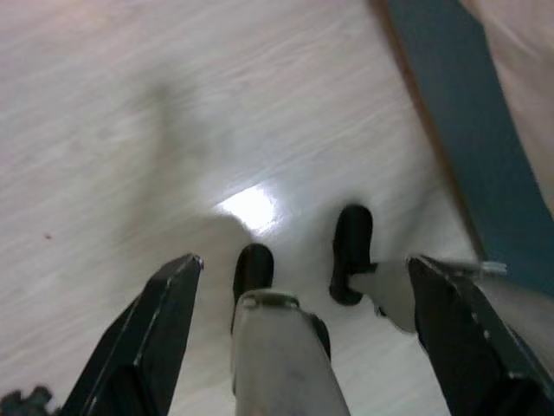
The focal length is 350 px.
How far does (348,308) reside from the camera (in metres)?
0.659

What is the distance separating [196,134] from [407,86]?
15.58 inches

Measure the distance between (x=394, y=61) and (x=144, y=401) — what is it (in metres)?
0.695

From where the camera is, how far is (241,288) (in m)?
0.562

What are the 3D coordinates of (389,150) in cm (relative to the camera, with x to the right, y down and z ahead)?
(20.1, -10.4, 65.2)

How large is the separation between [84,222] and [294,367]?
524mm

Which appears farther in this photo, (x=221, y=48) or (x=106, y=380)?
(x=221, y=48)

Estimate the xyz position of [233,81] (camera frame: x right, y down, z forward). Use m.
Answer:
(-0.082, -0.218, 0.618)

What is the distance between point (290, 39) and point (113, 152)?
1.198ft

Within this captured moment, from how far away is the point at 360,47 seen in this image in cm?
64.0

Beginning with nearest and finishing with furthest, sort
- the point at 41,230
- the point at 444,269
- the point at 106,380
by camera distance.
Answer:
the point at 106,380 → the point at 444,269 → the point at 41,230

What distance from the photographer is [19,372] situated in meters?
0.598

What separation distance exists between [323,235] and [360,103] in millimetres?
249

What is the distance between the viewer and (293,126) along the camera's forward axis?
24.88 inches

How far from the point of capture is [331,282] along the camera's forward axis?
65.2 cm

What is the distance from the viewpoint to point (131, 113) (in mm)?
600

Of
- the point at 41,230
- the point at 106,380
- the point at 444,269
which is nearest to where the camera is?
the point at 106,380

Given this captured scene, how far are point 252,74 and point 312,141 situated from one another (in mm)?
159

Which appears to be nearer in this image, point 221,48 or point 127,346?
point 127,346

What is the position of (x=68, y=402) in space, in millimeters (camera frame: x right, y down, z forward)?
(-38, 35, 63)

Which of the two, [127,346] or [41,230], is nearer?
[127,346]

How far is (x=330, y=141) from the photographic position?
2.098ft

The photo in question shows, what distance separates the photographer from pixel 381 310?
0.505 meters
